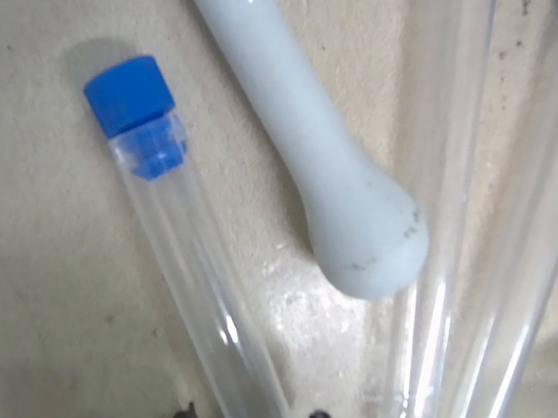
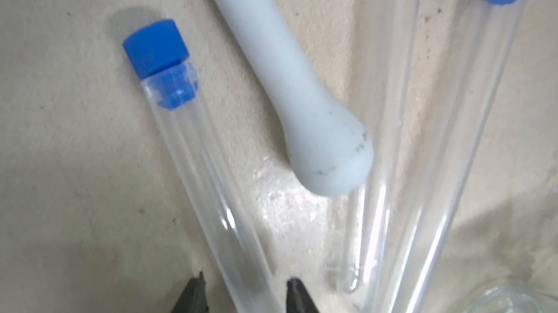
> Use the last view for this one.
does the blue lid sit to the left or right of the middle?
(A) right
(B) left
B
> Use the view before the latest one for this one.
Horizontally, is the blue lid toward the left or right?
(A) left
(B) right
A
